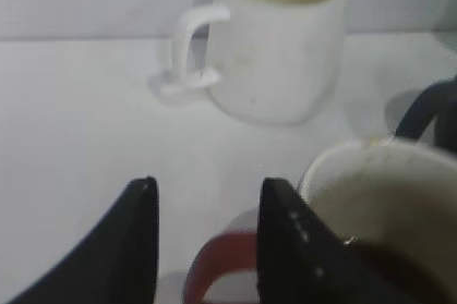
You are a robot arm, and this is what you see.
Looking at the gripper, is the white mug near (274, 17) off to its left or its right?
right
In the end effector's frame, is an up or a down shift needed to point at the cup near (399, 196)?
Down.
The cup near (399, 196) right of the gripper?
Yes
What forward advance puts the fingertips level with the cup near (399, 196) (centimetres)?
Approx. 9.5 centimetres.
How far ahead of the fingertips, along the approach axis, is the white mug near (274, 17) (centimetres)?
19.7 centimetres.
